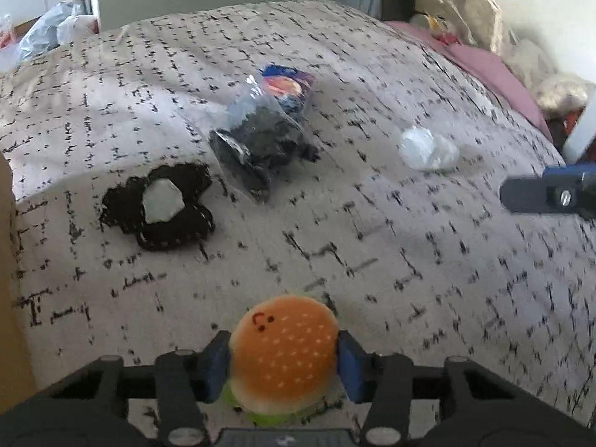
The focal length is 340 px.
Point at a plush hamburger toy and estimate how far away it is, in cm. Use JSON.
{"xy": [284, 354], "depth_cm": 13.0}
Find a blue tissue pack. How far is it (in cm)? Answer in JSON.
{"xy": [290, 84], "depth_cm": 28.3}
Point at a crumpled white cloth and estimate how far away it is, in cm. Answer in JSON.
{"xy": [427, 148], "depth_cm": 24.6}
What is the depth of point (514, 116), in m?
0.347
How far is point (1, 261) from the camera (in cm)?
13.9
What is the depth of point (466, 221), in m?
0.231
